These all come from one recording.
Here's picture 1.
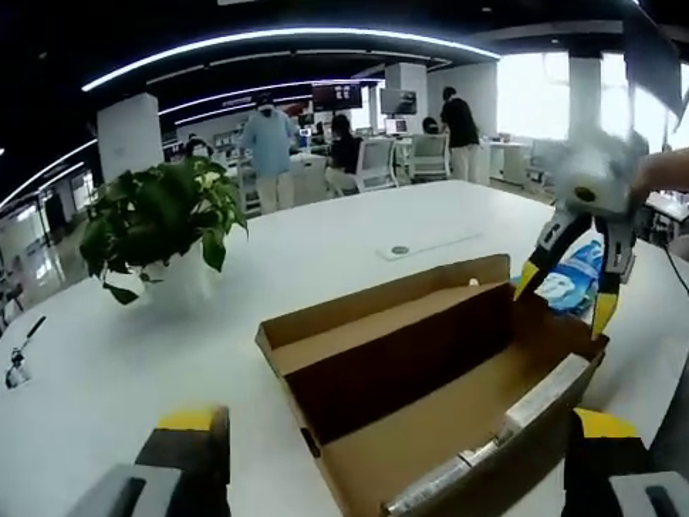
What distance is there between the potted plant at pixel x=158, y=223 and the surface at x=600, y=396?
0.66 m
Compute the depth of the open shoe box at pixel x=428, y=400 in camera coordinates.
0.29 m
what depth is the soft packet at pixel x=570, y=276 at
0.41 m
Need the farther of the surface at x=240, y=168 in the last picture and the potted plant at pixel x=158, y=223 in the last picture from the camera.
The surface at x=240, y=168 in the last picture
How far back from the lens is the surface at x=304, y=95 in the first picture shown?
6.12 m
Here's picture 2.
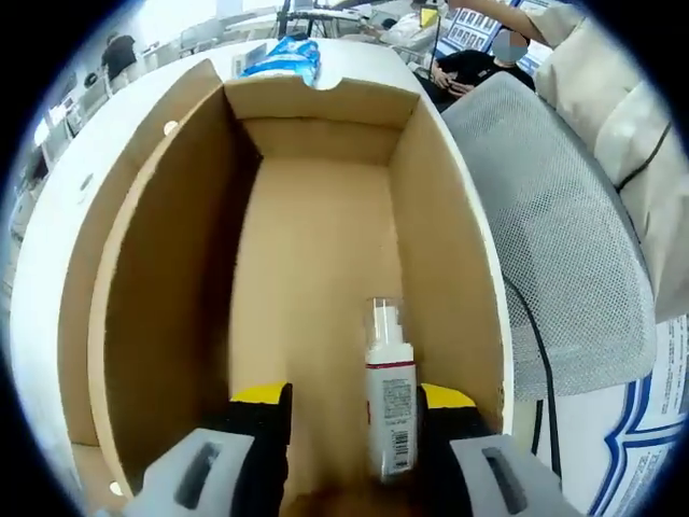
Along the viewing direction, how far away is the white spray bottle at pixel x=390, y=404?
0.11 m
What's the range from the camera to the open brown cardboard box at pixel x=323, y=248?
0.17 m
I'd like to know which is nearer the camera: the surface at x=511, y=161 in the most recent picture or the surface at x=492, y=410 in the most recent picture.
The surface at x=492, y=410 in the most recent picture
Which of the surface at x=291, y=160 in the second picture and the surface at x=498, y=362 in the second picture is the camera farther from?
The surface at x=291, y=160 in the second picture
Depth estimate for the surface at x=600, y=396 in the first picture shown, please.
0.23 m
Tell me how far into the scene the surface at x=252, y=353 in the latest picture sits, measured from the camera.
0.13 m
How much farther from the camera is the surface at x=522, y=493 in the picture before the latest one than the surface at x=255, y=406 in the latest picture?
0.09 m
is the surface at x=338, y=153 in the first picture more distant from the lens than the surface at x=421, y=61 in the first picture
No
